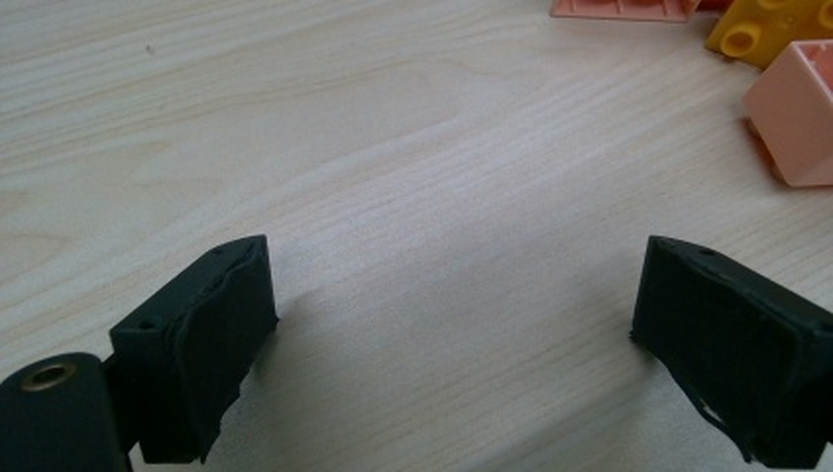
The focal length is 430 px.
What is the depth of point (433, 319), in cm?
10.2
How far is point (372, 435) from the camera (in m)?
0.091
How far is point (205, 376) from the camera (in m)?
0.065
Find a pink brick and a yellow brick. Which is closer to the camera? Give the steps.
Pink brick: at (798, 122), depth ≈ 10.8 cm
Yellow brick: at (767, 30), depth ≈ 12.8 cm
Compare the depths: 10.8 < 12.8
Closer: pink brick
